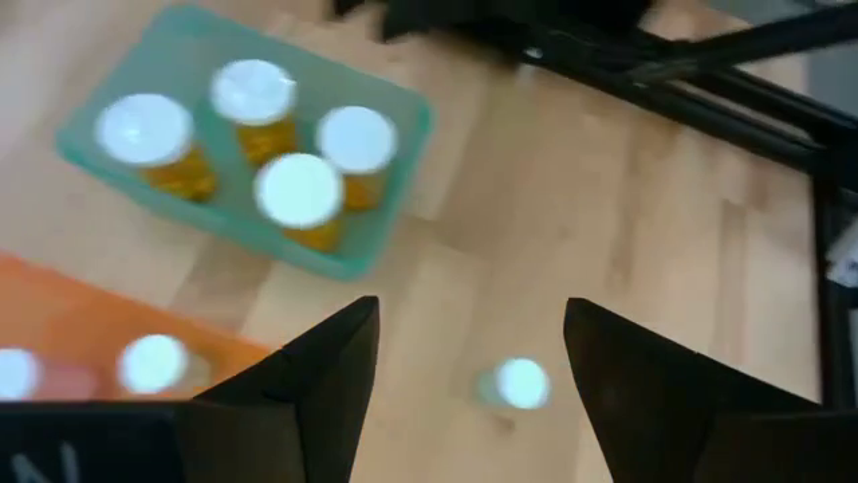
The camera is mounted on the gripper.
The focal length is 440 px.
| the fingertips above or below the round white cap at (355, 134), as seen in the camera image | below |
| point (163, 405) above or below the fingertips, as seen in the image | below |
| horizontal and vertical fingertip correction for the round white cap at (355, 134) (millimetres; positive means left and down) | (56, -29) |
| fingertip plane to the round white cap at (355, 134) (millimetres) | 167 |
